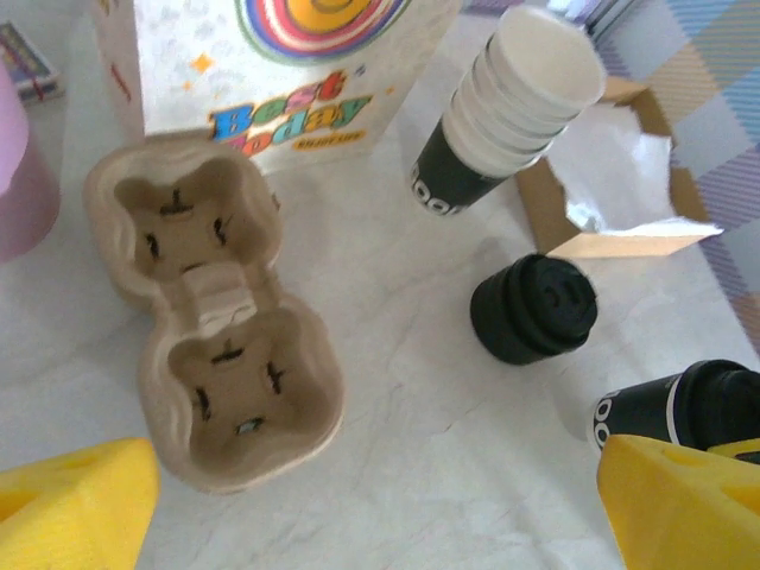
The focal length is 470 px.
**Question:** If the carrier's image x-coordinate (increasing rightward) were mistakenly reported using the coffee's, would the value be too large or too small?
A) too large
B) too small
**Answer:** A

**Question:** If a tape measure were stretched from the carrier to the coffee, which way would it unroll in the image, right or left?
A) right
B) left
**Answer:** A

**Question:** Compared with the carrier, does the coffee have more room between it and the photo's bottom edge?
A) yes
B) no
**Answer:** B

